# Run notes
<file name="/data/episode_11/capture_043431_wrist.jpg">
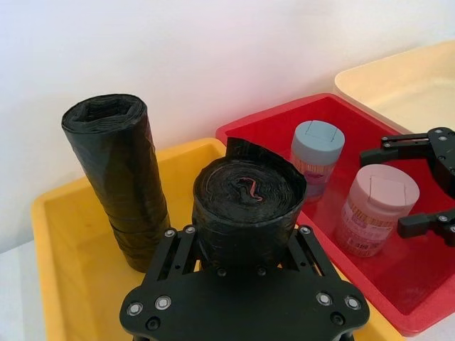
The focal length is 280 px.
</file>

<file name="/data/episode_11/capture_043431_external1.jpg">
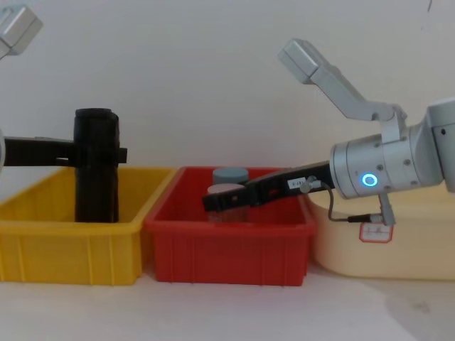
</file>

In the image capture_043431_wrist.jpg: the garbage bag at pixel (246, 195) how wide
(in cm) 4.7
